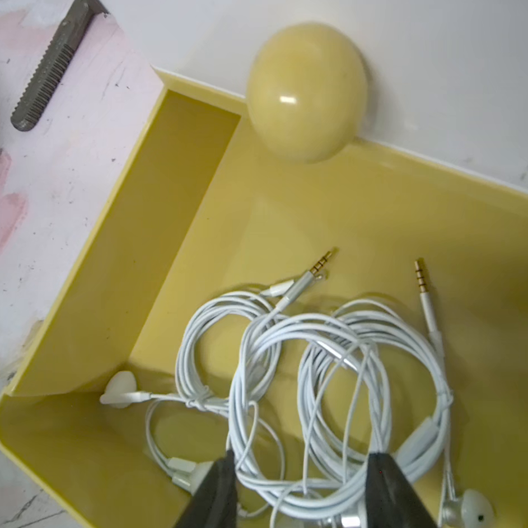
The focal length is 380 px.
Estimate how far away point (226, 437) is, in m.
0.178
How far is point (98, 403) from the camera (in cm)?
19.2
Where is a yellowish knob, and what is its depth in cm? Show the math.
Pixel: (309, 78)
Edge pixels: (246, 92), (367, 92)
Apparent size = 367 − 246 = 121 px
Physical size ≈ 2.7 cm
Distance from the camera = focal length × physical size / apparent size = 380 × 2.7 / 121 = 8.5 cm
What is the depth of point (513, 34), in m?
0.063
